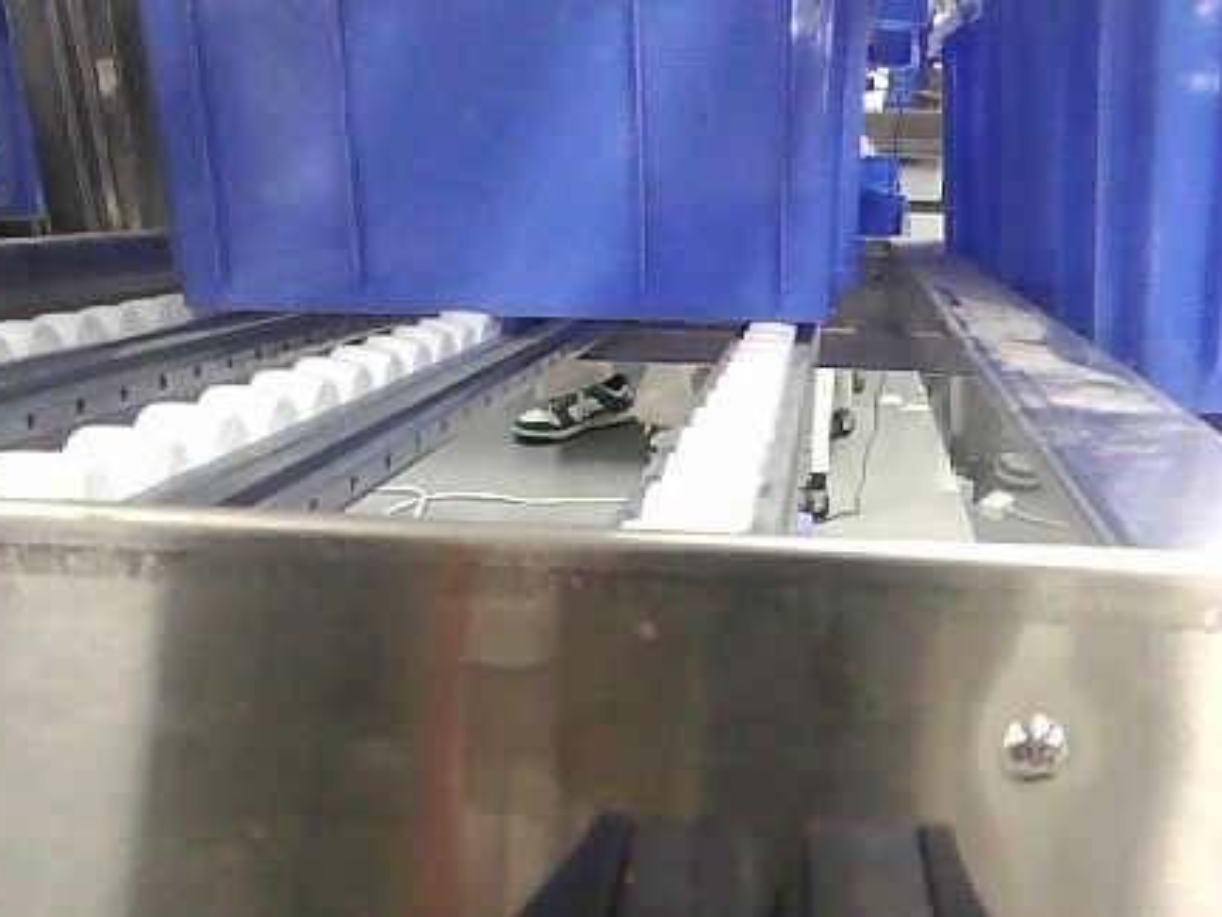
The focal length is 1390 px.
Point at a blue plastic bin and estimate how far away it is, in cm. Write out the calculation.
Pixel: (513, 157)
Edge pixels: (168, 159), (852, 159)
Size in the image = 852 − 168 = 684 px
Actual size ≈ 32.1 cm
Depth = focal length × actual size ÷ size in the image = 1390 × 32.1 ÷ 684 = 65.2 cm
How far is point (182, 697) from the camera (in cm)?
19.5
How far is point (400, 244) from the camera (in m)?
0.673
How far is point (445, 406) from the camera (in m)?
0.559
